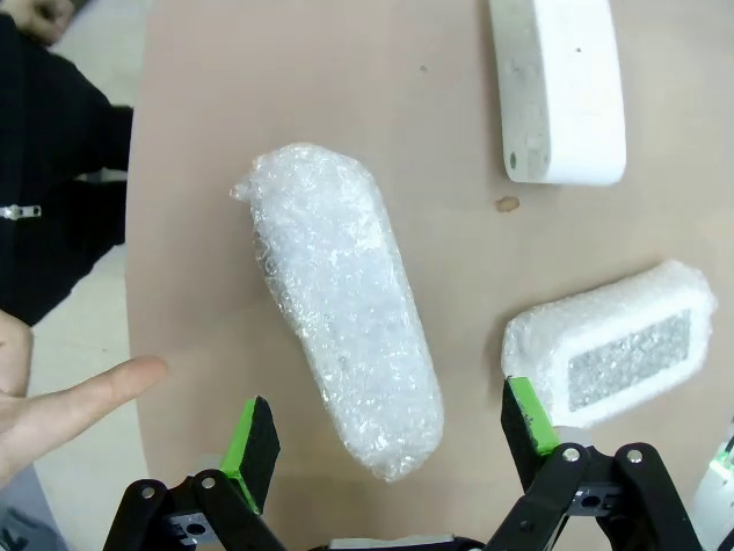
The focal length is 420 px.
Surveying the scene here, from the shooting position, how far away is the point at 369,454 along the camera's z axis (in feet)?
0.651

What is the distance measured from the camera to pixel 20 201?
240mm

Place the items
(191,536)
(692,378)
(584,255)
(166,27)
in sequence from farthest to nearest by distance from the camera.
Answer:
1. (692,378)
2. (584,255)
3. (166,27)
4. (191,536)

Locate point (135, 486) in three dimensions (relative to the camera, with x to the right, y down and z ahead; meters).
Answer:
(-0.059, 0.054, 0.086)

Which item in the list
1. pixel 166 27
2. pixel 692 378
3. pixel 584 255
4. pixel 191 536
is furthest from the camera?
pixel 692 378

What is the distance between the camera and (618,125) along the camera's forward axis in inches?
6.95

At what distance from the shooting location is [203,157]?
9.16 inches

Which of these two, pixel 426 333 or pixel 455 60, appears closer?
pixel 455 60

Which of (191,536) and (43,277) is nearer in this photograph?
(191,536)

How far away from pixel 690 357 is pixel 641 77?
20.8 centimetres

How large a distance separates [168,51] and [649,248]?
1.186ft

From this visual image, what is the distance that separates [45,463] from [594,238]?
1.968 m

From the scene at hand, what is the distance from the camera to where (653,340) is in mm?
229

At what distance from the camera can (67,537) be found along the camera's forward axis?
1349 mm

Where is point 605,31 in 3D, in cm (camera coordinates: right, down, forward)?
(12.3, -12.6, 16.6)

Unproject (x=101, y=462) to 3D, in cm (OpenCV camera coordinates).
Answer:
(-100.8, 70.5, 125.7)

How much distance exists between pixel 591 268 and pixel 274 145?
0.743ft

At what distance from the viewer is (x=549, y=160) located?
0.183m

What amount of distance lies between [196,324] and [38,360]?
4.662 ft

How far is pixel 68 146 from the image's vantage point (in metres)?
0.312

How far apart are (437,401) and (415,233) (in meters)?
0.103

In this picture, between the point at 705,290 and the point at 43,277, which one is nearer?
the point at 705,290

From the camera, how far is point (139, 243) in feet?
0.788
